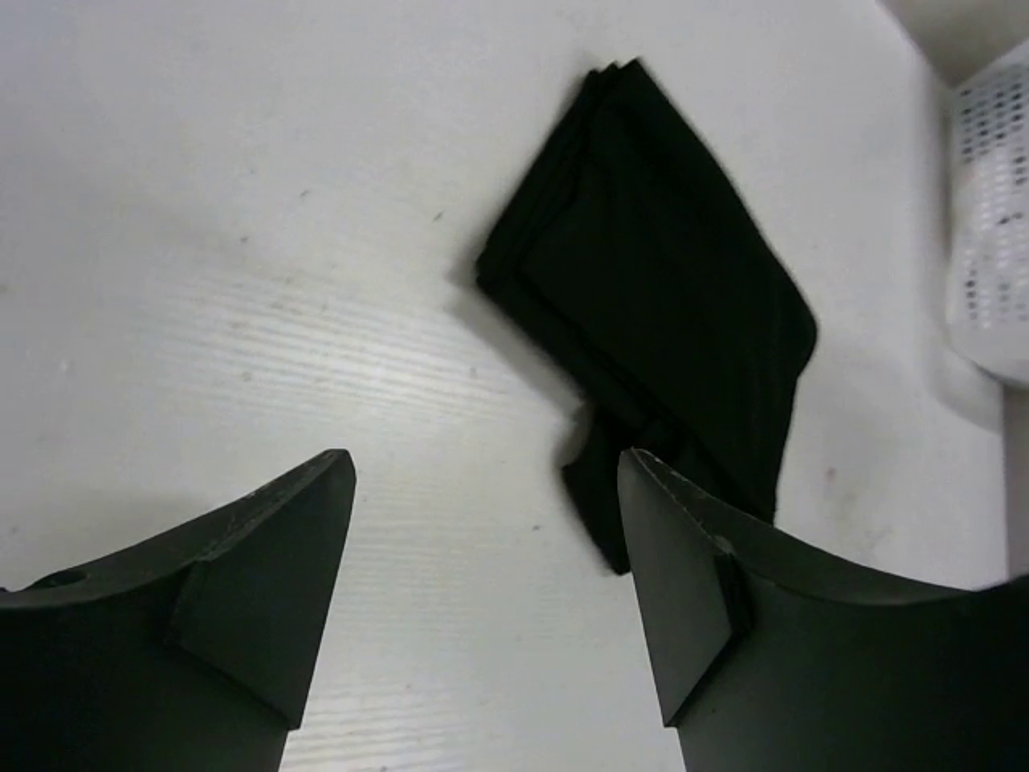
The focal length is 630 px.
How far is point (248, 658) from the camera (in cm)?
9.0
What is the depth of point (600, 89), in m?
0.304
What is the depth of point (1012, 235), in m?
0.552
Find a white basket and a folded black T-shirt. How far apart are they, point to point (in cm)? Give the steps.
White basket: at (991, 208), depth ≈ 57.0 cm
Folded black T-shirt: at (645, 304), depth ≈ 29.9 cm
Offset across the image ≈ 40.2 cm
Depth offset = 57.0 − 29.9 = 27.1 cm
Distance = √(offset across the image² + depth offset²) = √(40.2² + 27.1²) = 48.5 cm
